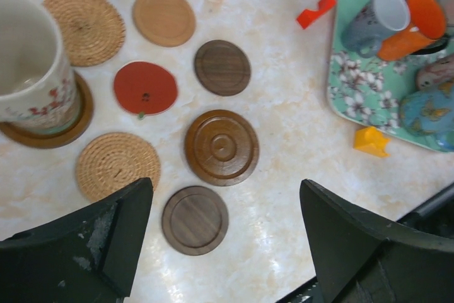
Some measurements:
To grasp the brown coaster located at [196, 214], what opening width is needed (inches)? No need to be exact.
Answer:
It measures about 3in.
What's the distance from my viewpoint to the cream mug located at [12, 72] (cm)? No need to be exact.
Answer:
The depth is 29cm.
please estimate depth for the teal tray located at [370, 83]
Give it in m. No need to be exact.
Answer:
It's about 0.50m away.
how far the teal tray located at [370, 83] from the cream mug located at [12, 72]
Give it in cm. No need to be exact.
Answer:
About 54cm, straight-line.
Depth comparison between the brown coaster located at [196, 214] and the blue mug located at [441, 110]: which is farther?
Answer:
That would be the blue mug.
